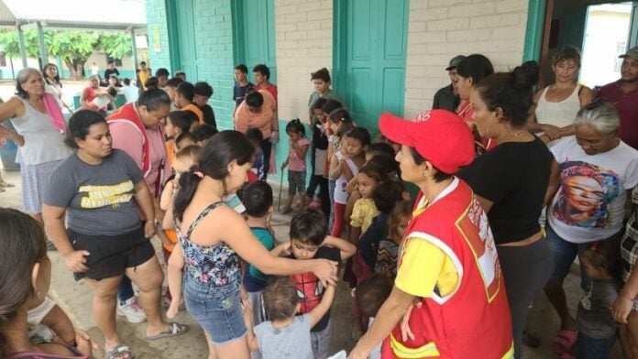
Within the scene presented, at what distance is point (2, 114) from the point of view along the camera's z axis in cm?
374

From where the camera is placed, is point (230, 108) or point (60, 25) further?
point (60, 25)

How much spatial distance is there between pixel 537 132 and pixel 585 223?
108 cm

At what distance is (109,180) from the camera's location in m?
2.48

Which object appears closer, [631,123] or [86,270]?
[86,270]

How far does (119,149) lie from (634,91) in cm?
372

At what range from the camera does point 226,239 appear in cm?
180

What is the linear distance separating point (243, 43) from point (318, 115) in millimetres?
2923

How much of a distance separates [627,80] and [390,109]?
2275 millimetres

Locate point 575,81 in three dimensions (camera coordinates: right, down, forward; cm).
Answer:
(201, -77, 334)

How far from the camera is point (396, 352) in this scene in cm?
153

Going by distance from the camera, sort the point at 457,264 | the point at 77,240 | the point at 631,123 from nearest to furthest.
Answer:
the point at 457,264
the point at 77,240
the point at 631,123

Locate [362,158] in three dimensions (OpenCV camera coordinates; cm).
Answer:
(38, -18, 370)

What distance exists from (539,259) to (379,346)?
0.80 metres

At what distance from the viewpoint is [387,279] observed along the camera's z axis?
2152 mm

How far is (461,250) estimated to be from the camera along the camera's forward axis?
1.33 metres

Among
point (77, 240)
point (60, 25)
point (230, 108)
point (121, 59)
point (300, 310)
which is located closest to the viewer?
point (300, 310)

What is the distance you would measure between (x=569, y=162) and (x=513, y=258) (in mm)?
1038

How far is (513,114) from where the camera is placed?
175 centimetres

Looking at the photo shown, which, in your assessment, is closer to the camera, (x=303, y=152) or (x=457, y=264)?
(x=457, y=264)

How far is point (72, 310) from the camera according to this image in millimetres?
3357

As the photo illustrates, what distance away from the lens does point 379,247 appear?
263cm

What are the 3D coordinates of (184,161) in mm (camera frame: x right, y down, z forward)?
(-871, -116, 2764)
